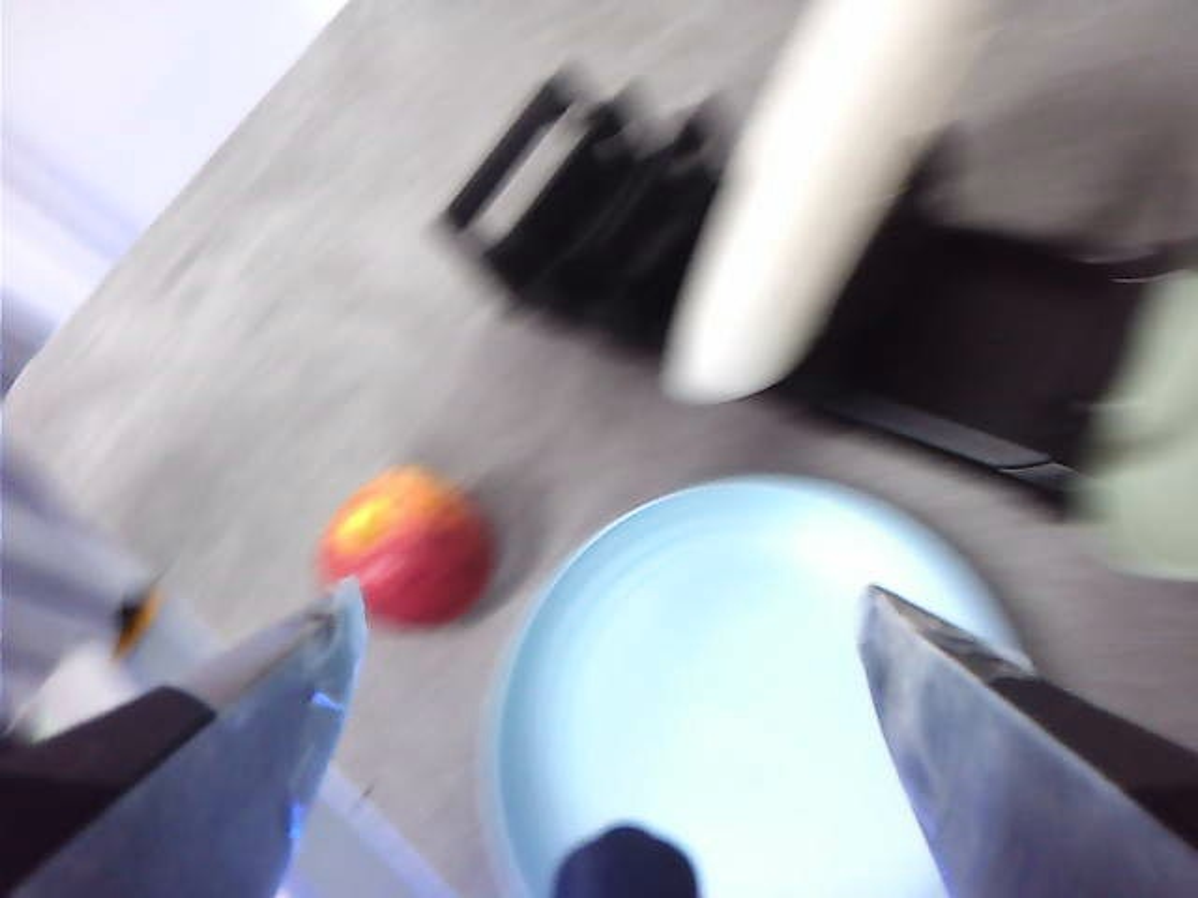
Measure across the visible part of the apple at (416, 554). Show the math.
Actual size ≈ 7.6 cm
Opposite edges: (346, 501), (476, 600)
Size in the image = sqrt((476 - 346)^2 + (600 - 501)^2) = 163 px
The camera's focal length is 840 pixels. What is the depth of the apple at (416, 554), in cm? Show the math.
Depth = focal length * actual size / size in the image = 840 * 7.6 / 163 = 39.2 cm
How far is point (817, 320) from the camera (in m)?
0.31
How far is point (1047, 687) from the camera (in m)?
0.10
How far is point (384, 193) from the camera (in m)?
0.62
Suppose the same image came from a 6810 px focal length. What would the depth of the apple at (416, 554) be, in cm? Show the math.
Depth = focal length * actual size / size in the image = 6810 * 7.6 / 163 = 317.5 cm
